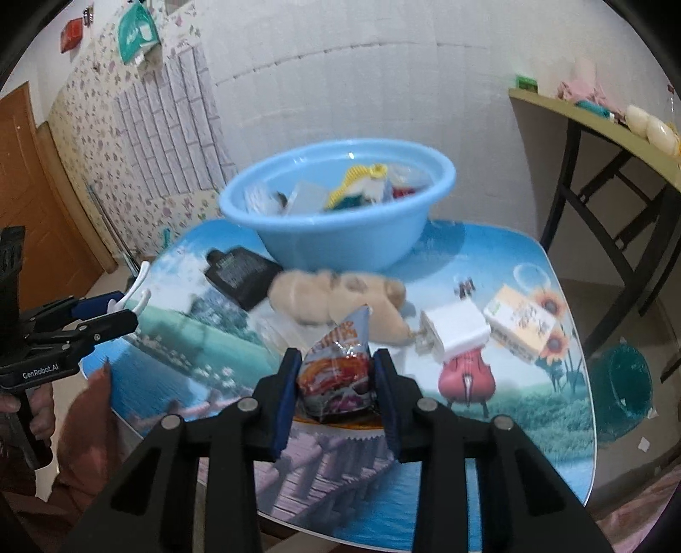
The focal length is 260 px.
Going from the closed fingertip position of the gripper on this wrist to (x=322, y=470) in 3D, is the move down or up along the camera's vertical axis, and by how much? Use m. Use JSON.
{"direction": "down", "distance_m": 0.082}

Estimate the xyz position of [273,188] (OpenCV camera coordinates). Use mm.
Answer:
(-88, -135, 332)

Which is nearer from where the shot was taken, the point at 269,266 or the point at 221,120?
the point at 269,266

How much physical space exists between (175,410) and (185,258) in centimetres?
25.7

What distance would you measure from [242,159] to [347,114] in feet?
1.33

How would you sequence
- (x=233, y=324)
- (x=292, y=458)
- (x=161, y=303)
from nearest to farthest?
(x=292, y=458)
(x=233, y=324)
(x=161, y=303)

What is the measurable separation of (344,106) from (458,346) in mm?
707

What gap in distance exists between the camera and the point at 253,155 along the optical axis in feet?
2.57

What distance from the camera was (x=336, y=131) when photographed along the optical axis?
0.67m

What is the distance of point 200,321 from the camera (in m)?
0.25

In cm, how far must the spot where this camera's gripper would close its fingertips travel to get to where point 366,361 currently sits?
2.6

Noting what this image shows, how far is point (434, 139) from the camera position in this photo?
0.61 meters

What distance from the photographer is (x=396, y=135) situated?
2.097ft

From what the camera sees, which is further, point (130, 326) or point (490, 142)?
point (490, 142)

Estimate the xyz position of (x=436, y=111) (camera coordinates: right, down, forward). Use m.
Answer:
(0.267, -0.475, 0.553)

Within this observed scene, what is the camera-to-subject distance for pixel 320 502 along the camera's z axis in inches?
4.79

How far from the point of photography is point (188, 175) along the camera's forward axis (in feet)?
2.92

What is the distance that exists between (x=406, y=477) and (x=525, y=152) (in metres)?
0.82

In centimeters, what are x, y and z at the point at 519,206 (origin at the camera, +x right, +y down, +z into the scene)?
(58.3, -26.0, 66.5)

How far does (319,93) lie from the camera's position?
59.1 centimetres

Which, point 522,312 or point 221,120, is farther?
point 221,120

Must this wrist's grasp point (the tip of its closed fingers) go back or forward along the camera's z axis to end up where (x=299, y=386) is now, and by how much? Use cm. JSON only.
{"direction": "back", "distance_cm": 2.8}

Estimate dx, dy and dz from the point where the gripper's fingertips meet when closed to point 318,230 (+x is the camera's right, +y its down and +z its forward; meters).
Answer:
(-0.015, -0.075, 0.046)

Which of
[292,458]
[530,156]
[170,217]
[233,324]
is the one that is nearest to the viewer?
[292,458]

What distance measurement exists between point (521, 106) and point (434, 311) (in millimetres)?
712

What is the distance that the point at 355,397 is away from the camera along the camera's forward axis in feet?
0.33

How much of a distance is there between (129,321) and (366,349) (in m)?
0.18
